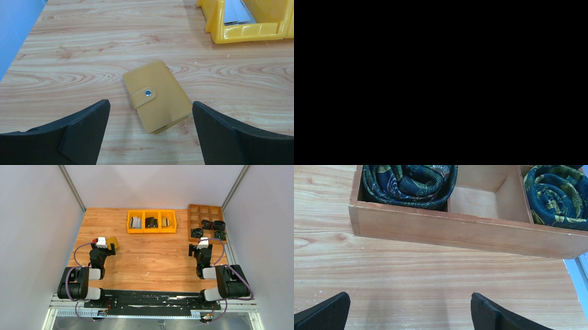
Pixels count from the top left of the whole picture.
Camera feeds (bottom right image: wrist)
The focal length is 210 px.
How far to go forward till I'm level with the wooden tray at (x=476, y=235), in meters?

Still 0.087 m.

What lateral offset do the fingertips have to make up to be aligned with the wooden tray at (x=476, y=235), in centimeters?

6.6 cm to the right.

